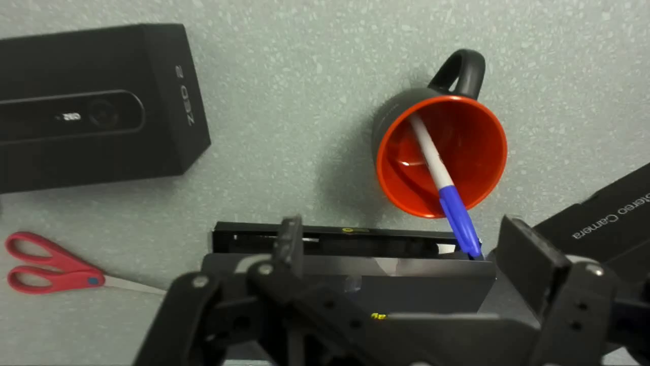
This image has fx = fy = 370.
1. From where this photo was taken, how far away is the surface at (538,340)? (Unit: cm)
I'd estimate 7.7 cm.
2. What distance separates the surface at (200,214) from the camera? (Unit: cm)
Somewhere near 36.1 cm.
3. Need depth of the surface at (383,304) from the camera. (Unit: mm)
Approximately 338 mm.
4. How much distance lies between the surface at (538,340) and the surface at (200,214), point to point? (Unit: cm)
roughly 32.9 cm
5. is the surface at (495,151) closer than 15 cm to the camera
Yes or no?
No
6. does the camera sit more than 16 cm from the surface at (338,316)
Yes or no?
No
